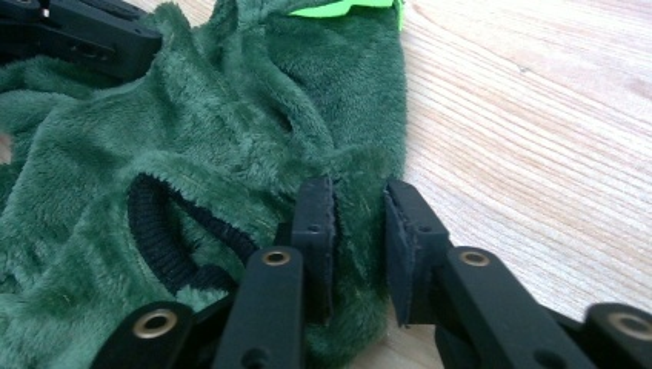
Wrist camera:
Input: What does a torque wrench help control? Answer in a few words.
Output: How tightly a bolt is fastened.
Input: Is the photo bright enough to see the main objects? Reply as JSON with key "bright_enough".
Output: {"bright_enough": true}
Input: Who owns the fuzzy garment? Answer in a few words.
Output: Can't tell from the photo.
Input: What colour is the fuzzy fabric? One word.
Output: Green
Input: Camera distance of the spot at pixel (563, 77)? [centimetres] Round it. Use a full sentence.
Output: The picture puts the spot at pixel (563, 77) at a depth of 12 cm.
